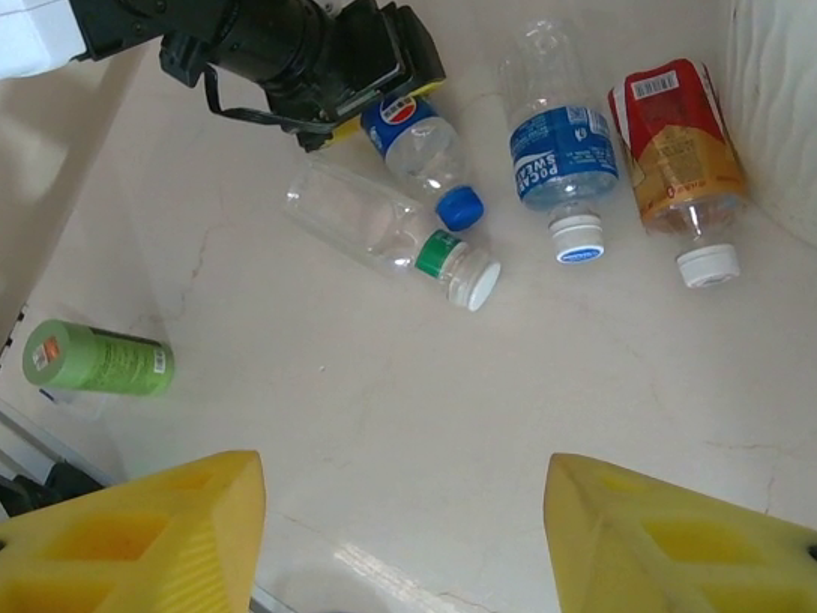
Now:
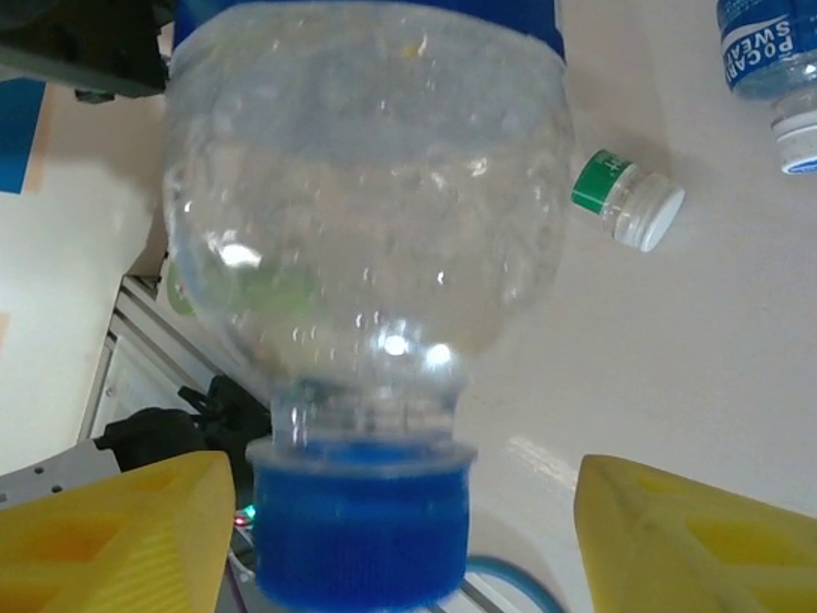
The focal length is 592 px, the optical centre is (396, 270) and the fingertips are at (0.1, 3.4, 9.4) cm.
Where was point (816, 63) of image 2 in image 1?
[572, 185]
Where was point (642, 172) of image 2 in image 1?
[469, 247]
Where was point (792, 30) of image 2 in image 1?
[556, 161]
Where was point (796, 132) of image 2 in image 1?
[564, 231]
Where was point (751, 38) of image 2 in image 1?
[532, 164]
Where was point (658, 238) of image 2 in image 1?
[481, 301]
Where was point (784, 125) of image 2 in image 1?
[556, 225]
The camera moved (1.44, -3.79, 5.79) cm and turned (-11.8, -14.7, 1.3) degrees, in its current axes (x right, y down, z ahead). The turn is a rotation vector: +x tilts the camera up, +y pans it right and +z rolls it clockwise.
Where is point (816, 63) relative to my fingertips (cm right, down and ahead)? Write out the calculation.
Same point in image 1: (572, 185)
Lens distortion: too large to triangulate
Depth by eye ~ 24.7 cm
Right of the camera ~ 17.7 cm
Down from the camera ~ -8.7 cm
Offset = (right, down, depth) - fingertips = (17.7, -8.7, 24.7) - (0.1, 3.4, 9.4) = (17.6, -12.1, 15.3) cm
Between the fingers? no
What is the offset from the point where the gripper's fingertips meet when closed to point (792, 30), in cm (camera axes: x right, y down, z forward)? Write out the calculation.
Same point in image 1: (556, 161)
Lens distortion: too large to triangulate
Depth by eye ~ 24.4 cm
Right of the camera ~ 16.5 cm
Down from the camera ~ -10.0 cm
Offset = (right, down, depth) - fingertips = (16.5, -10.0, 24.4) - (0.1, 3.4, 9.4) = (16.4, -13.4, 15.0) cm
Between the fingers? no
